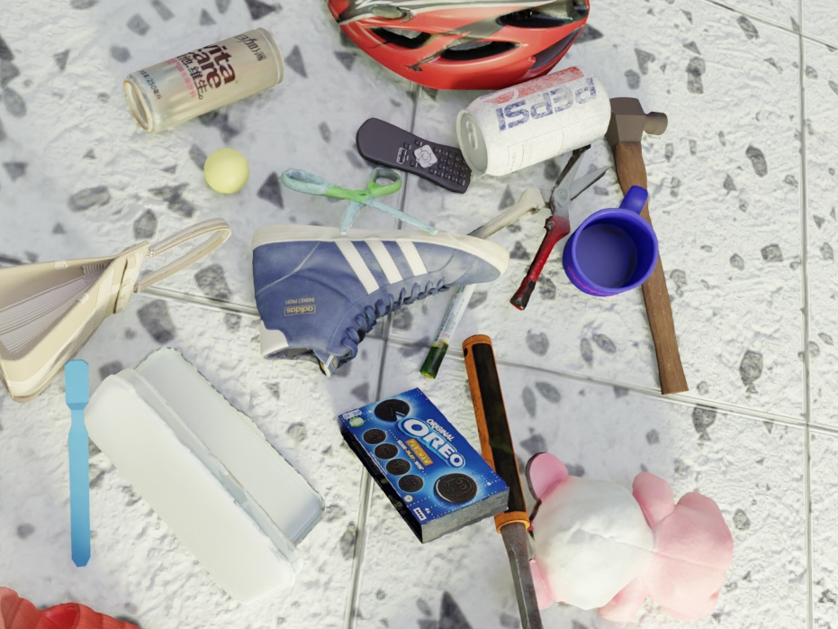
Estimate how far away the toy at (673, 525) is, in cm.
75.9
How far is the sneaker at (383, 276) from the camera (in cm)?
72.1
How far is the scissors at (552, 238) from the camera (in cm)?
81.8
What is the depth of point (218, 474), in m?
0.619
